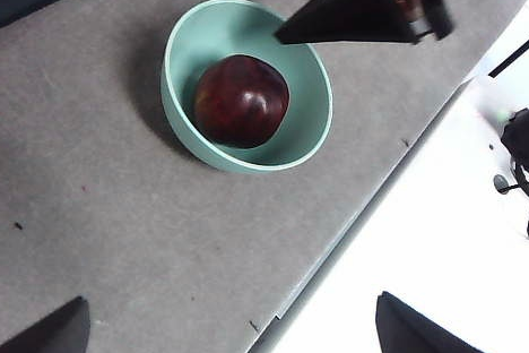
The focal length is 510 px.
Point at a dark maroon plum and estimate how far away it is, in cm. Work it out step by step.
Location: (242, 94)
Edges: (197, 89), (285, 113)
Apparent span = √((285 − 197)² + (113 − 89)²) = 91 px
Physical span ≈ 5.9 cm
Depth = focal length × physical span ÷ apparent span = 510 × 5.9 ÷ 91 = 33.1 cm
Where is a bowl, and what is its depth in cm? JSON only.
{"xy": [227, 26], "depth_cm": 35.9}
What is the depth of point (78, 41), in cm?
34.5
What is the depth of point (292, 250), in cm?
36.9
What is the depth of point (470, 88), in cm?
50.9
